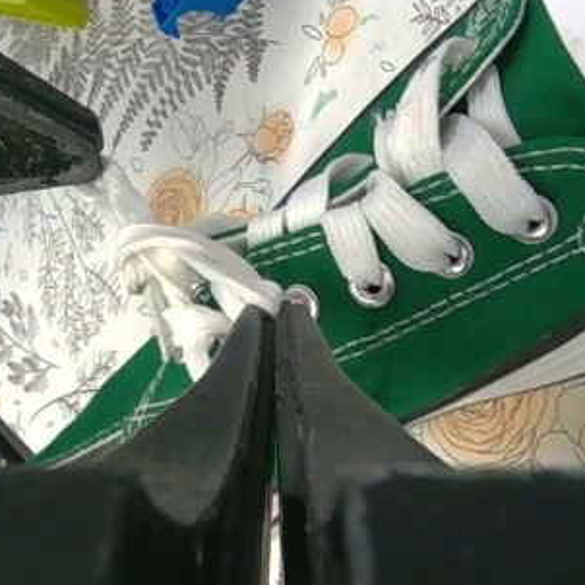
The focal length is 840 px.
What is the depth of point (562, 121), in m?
0.162
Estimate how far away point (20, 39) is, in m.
0.444
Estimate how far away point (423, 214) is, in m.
0.161
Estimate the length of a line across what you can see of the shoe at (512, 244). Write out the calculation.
Real size ≈ 7.5 cm
Edge pixels: (416, 60), (579, 373)
Size in the image = sqrt((579 - 416)^2 + (373 - 60)^2) = 353 px
